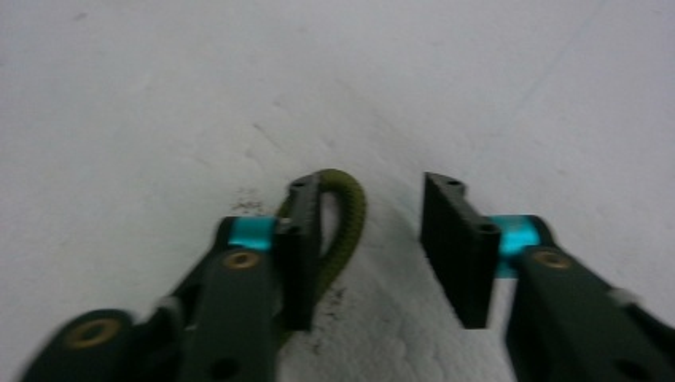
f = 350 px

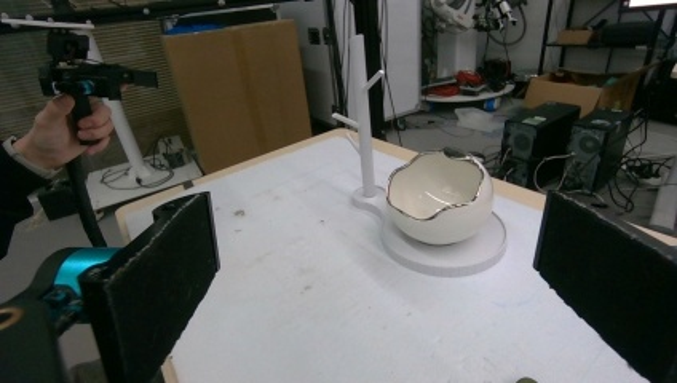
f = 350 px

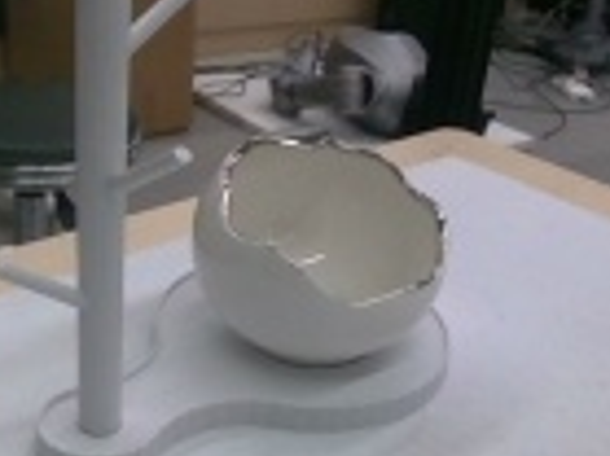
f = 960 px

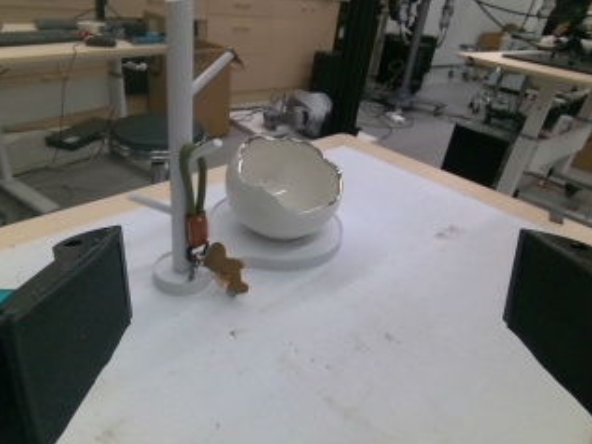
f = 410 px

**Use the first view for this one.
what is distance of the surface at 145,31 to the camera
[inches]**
Approximately 5.0 inches

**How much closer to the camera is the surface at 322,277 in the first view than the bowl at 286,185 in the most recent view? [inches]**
16.2 inches

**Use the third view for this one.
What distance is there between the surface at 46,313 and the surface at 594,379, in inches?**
Approximately 12.7 inches

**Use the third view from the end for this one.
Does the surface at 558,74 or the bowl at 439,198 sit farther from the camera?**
The surface at 558,74

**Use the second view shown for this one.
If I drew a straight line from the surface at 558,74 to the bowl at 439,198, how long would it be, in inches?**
Approximately 106.4 inches

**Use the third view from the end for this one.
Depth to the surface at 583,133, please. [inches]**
Approximately 61.5 inches

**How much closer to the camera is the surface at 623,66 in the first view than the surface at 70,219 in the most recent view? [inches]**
14.5 inches

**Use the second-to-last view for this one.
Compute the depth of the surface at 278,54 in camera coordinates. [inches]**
Approximately 138.9 inches

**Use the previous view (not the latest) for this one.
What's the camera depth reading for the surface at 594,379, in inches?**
Approximately 21.8 inches

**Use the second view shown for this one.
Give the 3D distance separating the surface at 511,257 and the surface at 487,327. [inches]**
Approximately 4.7 inches

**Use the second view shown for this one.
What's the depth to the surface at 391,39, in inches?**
Approximately 94.6 inches

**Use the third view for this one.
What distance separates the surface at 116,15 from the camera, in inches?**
Approximately 14.3 inches

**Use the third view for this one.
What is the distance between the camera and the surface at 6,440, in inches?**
Approximately 17.8 inches

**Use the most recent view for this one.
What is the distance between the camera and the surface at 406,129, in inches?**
Approximately 129.4 inches

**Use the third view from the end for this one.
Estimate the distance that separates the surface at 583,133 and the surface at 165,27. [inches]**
Approximately 90.5 inches

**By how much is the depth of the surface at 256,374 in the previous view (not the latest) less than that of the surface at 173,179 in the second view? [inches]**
64.5 inches

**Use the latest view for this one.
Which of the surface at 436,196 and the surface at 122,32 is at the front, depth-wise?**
The surface at 436,196

